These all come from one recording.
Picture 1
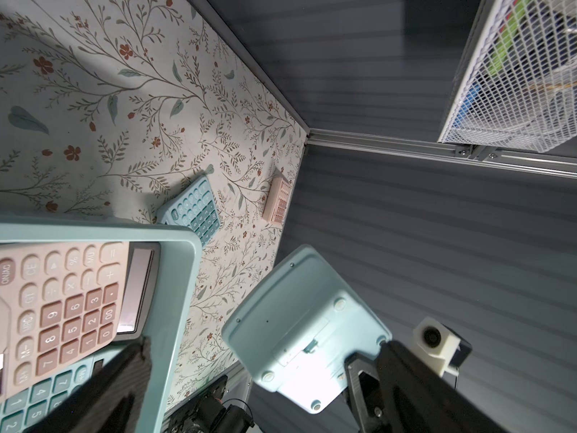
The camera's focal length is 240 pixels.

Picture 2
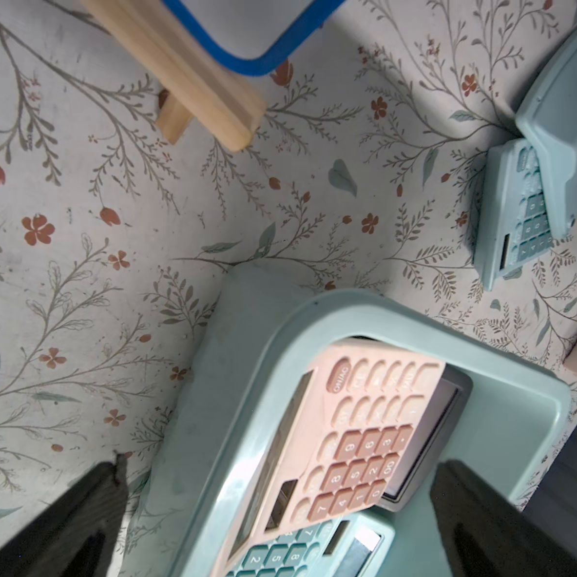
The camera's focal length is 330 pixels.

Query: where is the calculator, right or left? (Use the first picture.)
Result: left
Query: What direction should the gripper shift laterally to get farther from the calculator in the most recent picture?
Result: left
